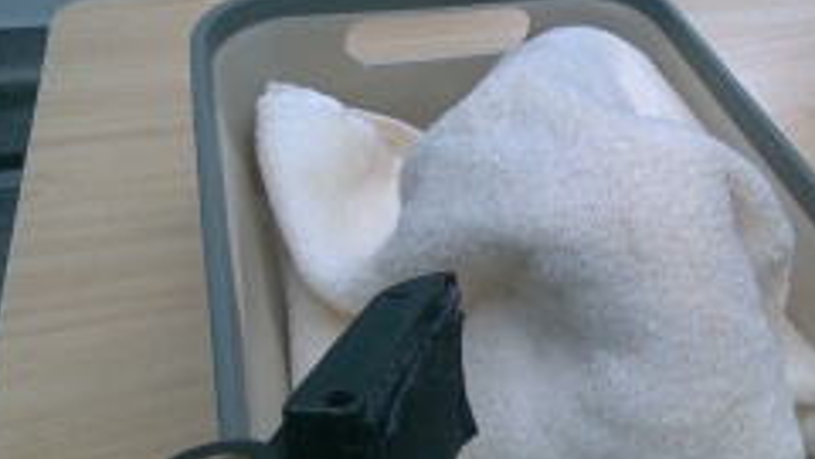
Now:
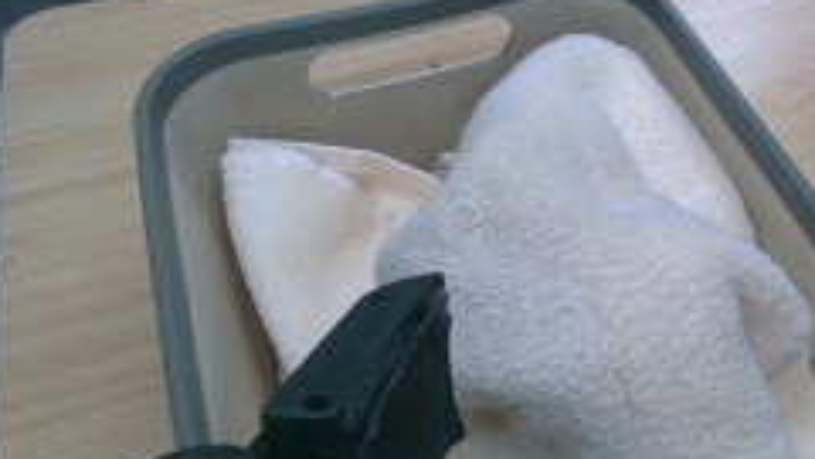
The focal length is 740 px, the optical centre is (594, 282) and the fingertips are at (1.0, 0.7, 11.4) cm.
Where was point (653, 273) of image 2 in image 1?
[659, 152]
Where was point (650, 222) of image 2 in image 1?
[656, 123]
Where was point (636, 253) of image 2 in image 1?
[645, 136]
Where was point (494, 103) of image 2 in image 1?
[518, 50]
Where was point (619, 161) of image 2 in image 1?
[626, 105]
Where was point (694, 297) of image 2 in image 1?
[693, 176]
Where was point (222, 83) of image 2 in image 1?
[269, 34]
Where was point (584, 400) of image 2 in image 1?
[593, 244]
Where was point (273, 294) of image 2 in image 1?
[296, 207]
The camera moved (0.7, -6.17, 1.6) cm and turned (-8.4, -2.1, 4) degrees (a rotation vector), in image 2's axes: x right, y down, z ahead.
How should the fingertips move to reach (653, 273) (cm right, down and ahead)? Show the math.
Same point in image 1: (659, 152)
Lens distortion: small
Corrected for the turn = (659, 152) rotated by (8.4, 2.1, -4) degrees = (676, 30)
Parallax in y = 30 - 273 = -243 px
Pixels from centre = 30 - 282 = -252 px
Depth = (focal length * move down - pixels from centre * move ahead) / parallax = (740 * (-6.17) - (-252) * 1.6) / (-243) = (-4565.8 - (-403.2)) / (-243) = -4162.6 / (-243) = 17.1 cm
Right of the camera = (x - centre x) * depth / focal length = (653 - 594) * 17.1 / 740 = 1.4 cm
Down from the camera = (y - centre y) * depth / focal length = (273 - 282) * 17.1 / 740 = -0.2 cm
Offset = (right, down, depth) - fingertips = (1.4, -0.2, 17.1) - (1.0, 0.7, 11.4) = (0.4, -0.9, 5.7) cm
Would the fingertips close on that exact spot? no
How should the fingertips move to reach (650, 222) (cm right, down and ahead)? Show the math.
Same point in image 1: (656, 123)
Lens distortion: small
Corrected for the turn = (656, 123) rotated by (8.4, 2.1, -4) degrees = (671, -1)
Parallax in y = -1 - 222 = -223 px
Pixels from centre = -1 - 282 = -283 px
Depth = (focal length * move down - pixels from centre * move ahead) / parallax = (740 * (-6.17) - (-283) * 1.6) / (-223) = (-4565.8 - (-452.8)) / (-223) = -4113 / (-223) = 18.4 cm
Right of the camera = (x - centre x) * depth / focal length = (650 - 594) * 18.4 / 740 = 1.4 cm
Down from the camera = (y - centre y) * depth / focal length = (222 - 282) * 18.4 / 740 = -1.5 cm
Offset = (right, down, depth) - fingertips = (1.4, -1.5, 18.4) - (1.0, 0.7, 11.4) = (0.4, -2.2, 7.0) cm
Would the fingertips close on that exact spot? no
